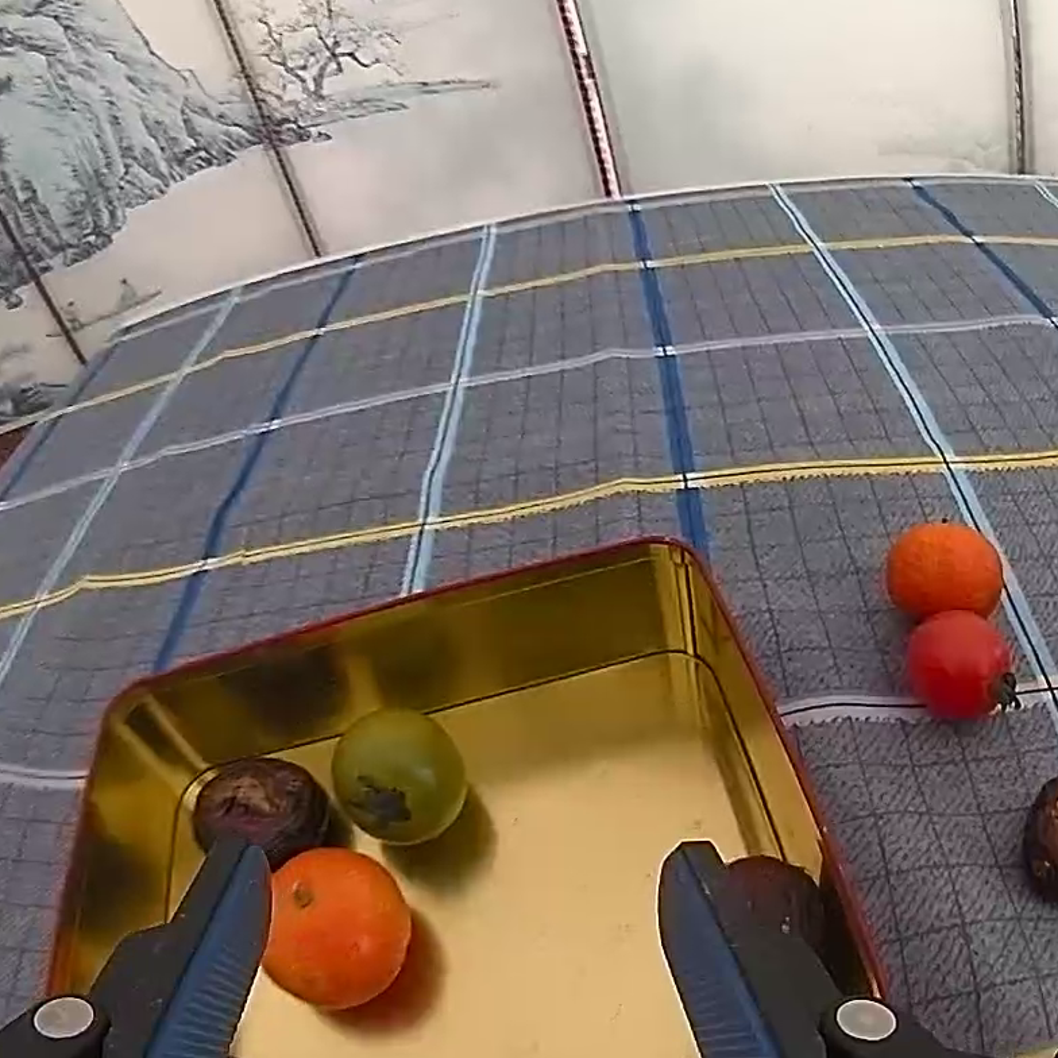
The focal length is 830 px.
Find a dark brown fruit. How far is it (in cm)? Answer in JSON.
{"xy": [271, 806], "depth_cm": 22.0}
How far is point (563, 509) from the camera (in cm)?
30.7
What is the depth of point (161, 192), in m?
1.054
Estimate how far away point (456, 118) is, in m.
0.838
